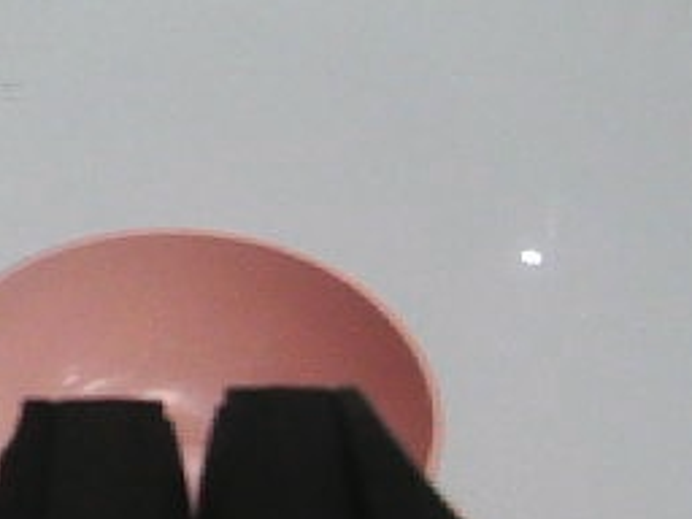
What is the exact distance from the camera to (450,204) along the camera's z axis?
53.1 centimetres

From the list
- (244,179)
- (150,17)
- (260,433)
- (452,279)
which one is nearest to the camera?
(260,433)

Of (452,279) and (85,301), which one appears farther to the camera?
(452,279)

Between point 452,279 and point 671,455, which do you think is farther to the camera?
point 452,279

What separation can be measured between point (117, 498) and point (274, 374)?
0.993ft

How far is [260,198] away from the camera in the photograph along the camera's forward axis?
0.519 meters

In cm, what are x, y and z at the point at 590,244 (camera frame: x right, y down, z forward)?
(9.1, -0.6, 52.1)

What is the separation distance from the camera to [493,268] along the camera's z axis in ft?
1.646

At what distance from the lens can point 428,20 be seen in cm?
65.2

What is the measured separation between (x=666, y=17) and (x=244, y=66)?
22.1 cm

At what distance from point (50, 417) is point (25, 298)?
0.283 meters

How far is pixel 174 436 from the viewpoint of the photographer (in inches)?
4.32

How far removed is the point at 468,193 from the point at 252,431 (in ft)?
1.418

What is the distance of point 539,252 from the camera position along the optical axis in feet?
1.682

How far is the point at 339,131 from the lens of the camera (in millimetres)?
563

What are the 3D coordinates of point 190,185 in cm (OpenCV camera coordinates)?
(-6.1, -2.9, 52.0)

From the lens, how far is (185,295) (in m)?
0.402

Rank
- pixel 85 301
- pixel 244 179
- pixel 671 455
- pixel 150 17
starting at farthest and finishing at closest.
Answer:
1. pixel 150 17
2. pixel 244 179
3. pixel 671 455
4. pixel 85 301

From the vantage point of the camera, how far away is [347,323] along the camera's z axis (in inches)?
15.39

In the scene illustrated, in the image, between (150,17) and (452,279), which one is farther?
(150,17)

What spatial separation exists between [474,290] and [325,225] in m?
0.061

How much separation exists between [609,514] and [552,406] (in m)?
0.044

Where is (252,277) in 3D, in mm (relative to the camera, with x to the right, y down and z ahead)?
(-28, 5, 401)
